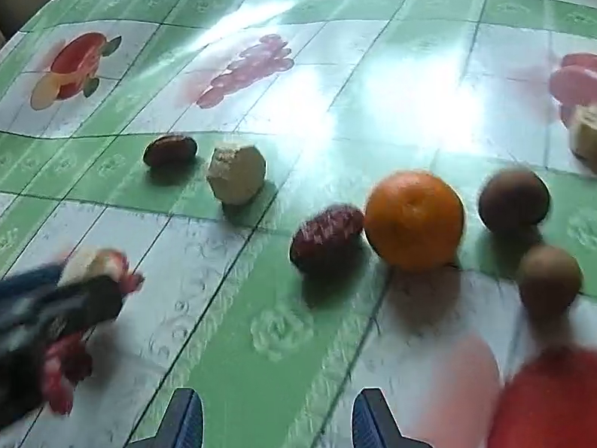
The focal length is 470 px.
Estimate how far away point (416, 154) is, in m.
0.19
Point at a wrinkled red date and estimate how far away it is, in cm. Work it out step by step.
Location: (326, 238)
Edge pixels: (299, 270), (350, 205)
Span in the image = √((350 − 299)² + (270 − 205)²) = 83 px
Real span ≈ 2.9 cm
Depth = focal length × real span ÷ span in the image = 470 × 2.9 ÷ 83 = 16.4 cm
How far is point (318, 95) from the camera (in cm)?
23.3
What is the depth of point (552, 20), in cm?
22.3
